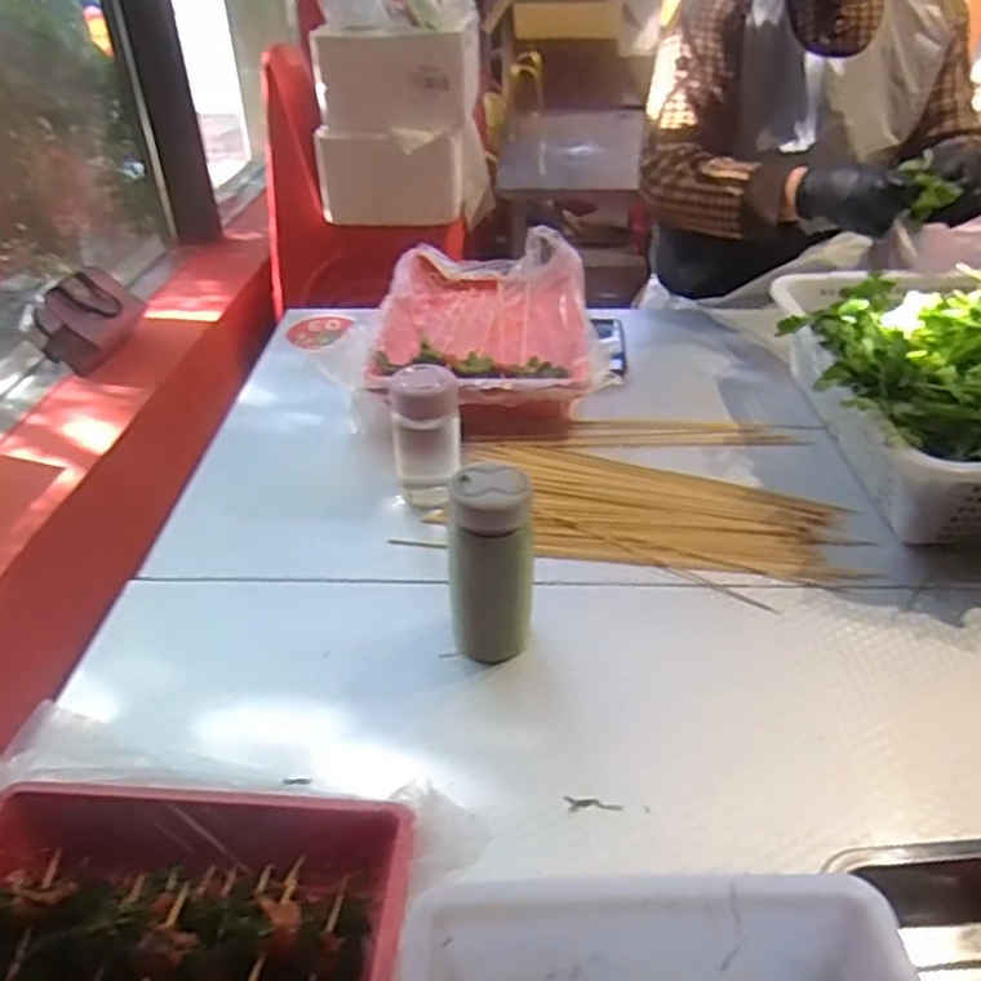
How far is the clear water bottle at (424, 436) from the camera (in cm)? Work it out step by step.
Edge pixels: (421, 364), (431, 509)
Physical span ≈ 14.4 cm
Span in the image = √((431 − 421)² + (509 − 364)²) = 145 px
Focal length ≈ 790 px
Distance from the camera = focal length × physical span ÷ span in the image = 790 × 14.4 ÷ 145 = 78.5 cm
